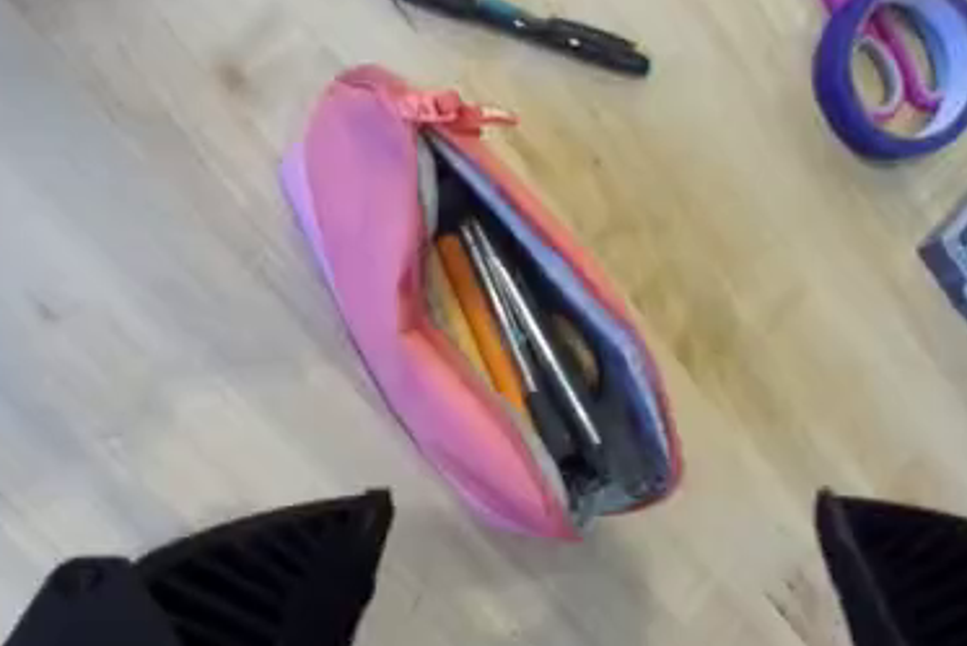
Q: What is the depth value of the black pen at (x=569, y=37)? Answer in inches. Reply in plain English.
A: The camera sees the black pen at (x=569, y=37) at a depth of 18.6 inches.
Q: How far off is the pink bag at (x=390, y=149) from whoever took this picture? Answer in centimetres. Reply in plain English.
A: The pink bag at (x=390, y=149) sits 36.7 centimetres from the camera.
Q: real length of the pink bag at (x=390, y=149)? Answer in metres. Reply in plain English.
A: Judging from the image, the pink bag at (x=390, y=149) is about 0.223 metres long.
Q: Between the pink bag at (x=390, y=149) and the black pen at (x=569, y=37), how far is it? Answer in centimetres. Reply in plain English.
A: Taking depth into account, the black pen at (x=569, y=37) and the pink bag at (x=390, y=149) are 15.3 centimetres apart.
